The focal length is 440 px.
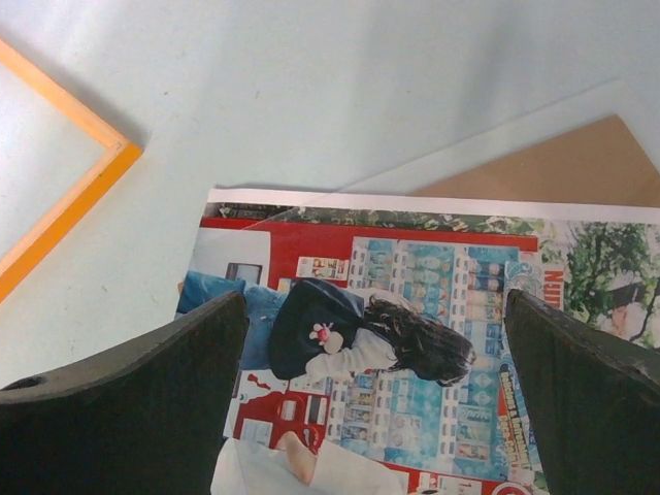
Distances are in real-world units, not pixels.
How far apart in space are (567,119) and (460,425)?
10.58 inches

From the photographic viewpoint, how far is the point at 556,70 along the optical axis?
0.381 metres

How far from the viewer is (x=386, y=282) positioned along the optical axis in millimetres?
352

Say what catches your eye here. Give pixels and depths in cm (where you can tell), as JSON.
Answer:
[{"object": "clear sheet", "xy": [513, 129]}, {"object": "brown backing board", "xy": [574, 165], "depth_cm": 34.6}]

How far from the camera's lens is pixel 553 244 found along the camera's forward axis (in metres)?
0.327

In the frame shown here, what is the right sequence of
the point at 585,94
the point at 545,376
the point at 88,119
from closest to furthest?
the point at 545,376
the point at 585,94
the point at 88,119

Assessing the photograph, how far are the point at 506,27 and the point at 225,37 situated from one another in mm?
296

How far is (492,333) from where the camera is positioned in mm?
317

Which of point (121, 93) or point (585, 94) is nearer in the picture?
point (585, 94)

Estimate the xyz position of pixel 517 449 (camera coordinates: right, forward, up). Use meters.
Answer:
(0.127, 0.288, -0.137)

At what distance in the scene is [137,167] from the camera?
46.0 centimetres

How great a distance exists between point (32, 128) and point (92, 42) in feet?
0.397

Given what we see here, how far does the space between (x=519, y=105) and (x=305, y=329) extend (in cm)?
26.9

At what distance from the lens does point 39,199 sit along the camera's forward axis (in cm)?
47.6

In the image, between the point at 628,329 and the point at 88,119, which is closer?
the point at 628,329

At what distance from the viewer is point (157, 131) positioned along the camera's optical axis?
1.542 ft

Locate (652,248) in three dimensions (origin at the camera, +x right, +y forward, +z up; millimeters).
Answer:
(242, 308, 0)

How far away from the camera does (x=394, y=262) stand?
0.355m
